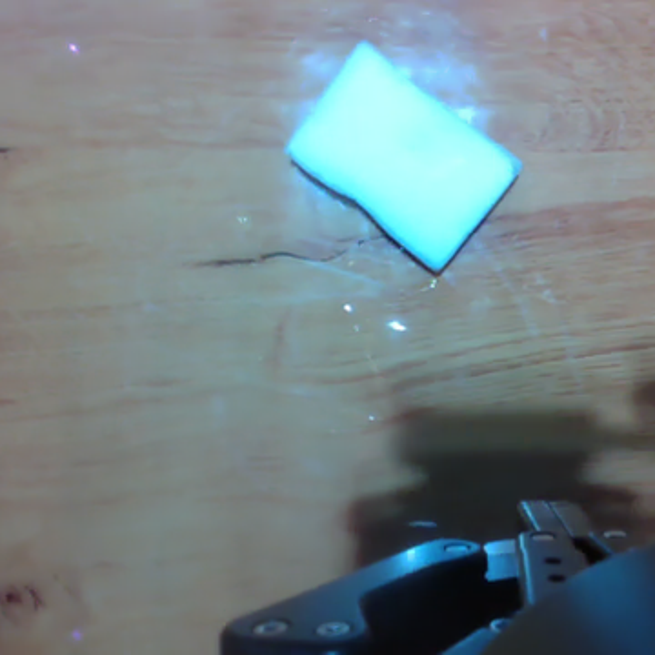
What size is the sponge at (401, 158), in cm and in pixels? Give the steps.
Actual size ~ 9.4 cm
Endpoints: (322, 97), (480, 219)
Apparent size = sqrt((480 - 322)**2 + (219 - 97)**2) = 200 px
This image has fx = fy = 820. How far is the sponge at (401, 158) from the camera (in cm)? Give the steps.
Depth = focal length * actual size / apparent size = 820 * 9.4 / 200 = 38.5 cm
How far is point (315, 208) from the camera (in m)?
0.419
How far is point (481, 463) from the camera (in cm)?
43.0
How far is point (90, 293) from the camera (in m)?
0.422
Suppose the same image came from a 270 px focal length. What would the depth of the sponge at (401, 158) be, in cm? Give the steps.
Depth = focal length * actual size / apparent size = 270 * 9.4 / 200 = 12.7 cm
